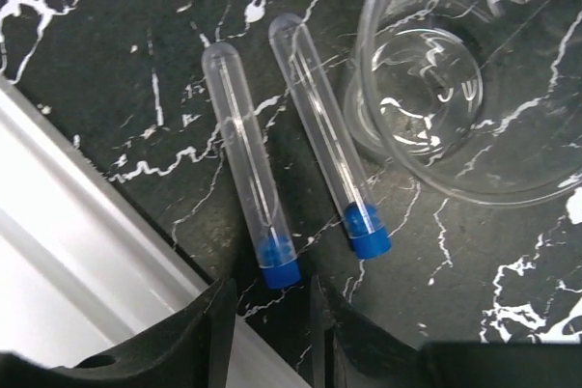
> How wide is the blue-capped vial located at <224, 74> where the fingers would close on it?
0.013 meters.
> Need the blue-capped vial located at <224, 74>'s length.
0.084 meters.
